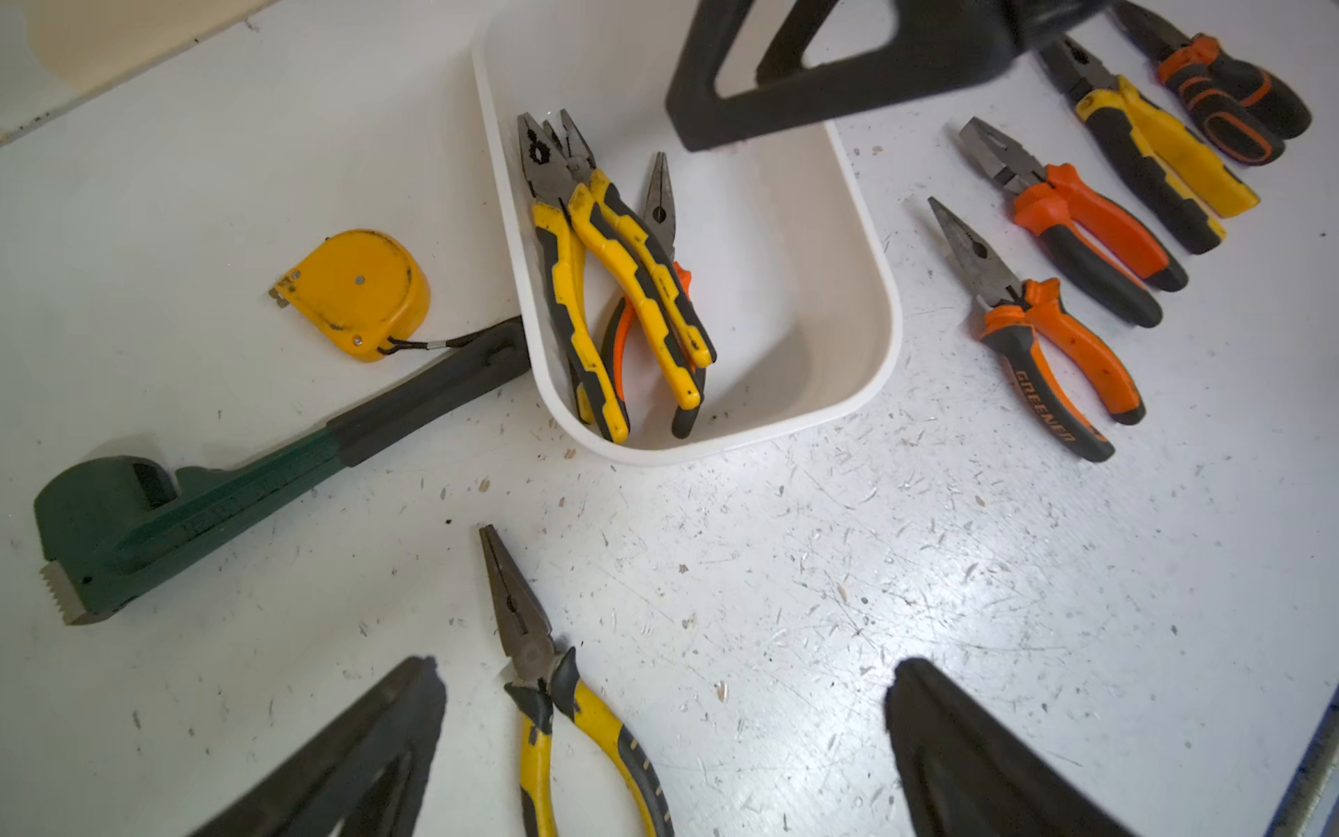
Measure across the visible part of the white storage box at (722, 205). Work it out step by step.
True size ~ 16.4 cm
Endpoints: (510, 249), (853, 178)
Size in pixels = sqrt((853 - 510)**2 + (249 - 178)**2) = 350 px
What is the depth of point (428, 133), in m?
0.286
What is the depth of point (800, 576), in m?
0.240
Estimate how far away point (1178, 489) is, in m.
0.268
